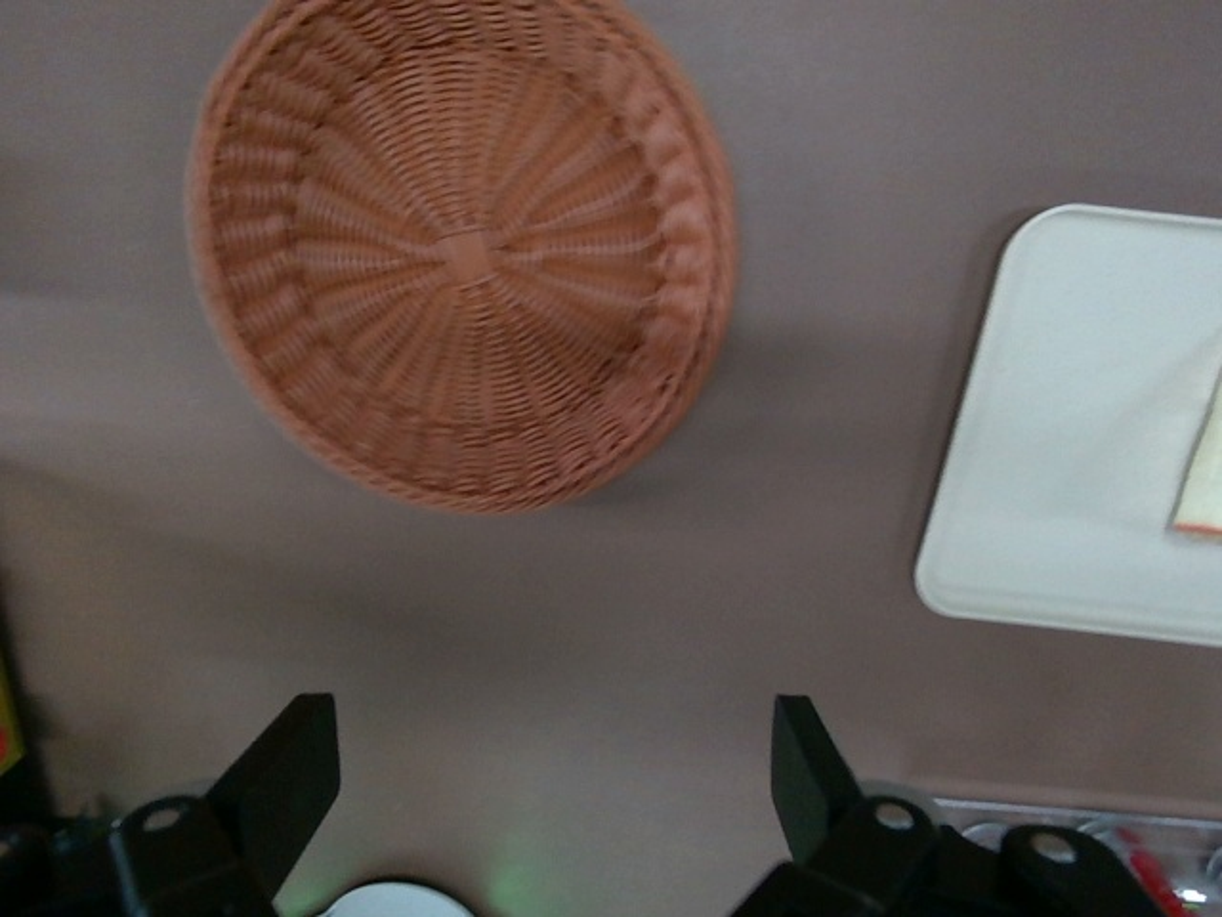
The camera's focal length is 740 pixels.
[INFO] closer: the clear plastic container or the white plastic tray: The white plastic tray.
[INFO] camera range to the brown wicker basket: 44 centimetres.
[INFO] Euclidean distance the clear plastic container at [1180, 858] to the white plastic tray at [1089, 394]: 39 centimetres.
